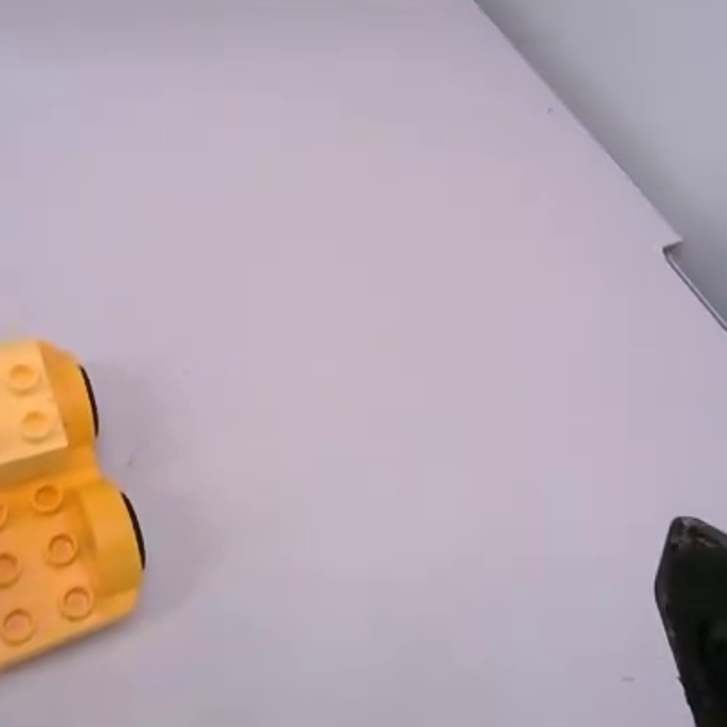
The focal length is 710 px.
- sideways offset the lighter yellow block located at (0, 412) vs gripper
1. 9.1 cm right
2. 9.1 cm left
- 2. 9.1 cm left
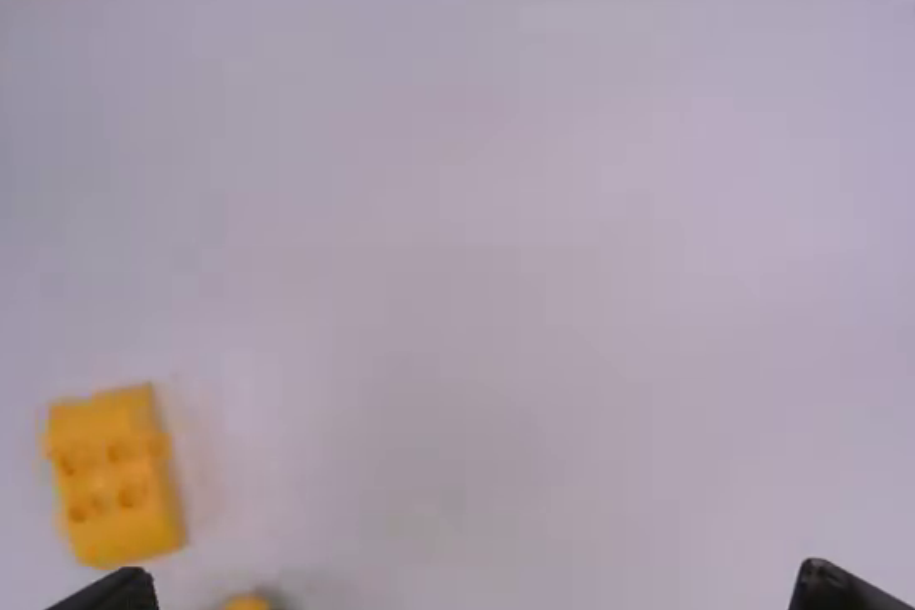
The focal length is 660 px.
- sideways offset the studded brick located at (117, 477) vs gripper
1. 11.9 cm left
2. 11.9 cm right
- 1. 11.9 cm left
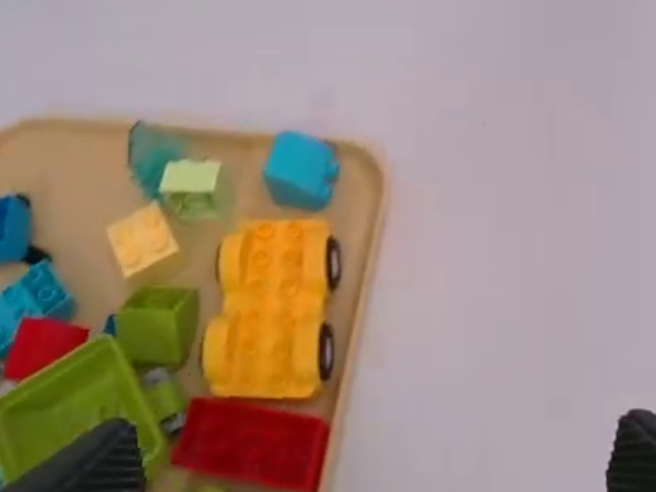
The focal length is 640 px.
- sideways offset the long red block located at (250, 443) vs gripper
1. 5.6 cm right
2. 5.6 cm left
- 2. 5.6 cm left
